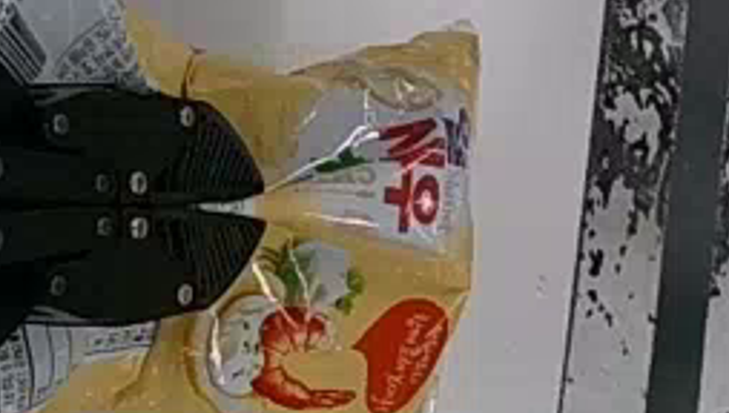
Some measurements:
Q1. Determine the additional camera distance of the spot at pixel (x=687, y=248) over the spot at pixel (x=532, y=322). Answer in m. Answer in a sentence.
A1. Measured from the camera, the spot at pixel (x=687, y=248) sits behind the spot at pixel (x=532, y=322) by 1.49 m.

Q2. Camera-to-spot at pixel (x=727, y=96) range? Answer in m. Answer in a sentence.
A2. Seen from the camera, the spot at pixel (x=727, y=96) lies at a depth of 2.07 m.

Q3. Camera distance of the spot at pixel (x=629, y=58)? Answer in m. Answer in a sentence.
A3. The camera is separated from the spot at pixel (x=629, y=58) by 1.73 m.

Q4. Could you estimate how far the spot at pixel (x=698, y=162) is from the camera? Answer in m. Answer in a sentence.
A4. The estimated depth of the spot at pixel (x=698, y=162) from the camera is 1.95 m.

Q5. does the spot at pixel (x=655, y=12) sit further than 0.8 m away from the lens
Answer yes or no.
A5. yes

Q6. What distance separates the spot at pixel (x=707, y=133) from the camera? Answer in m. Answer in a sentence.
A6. The spot at pixel (x=707, y=133) has a depth from the camera of 1.99 m.

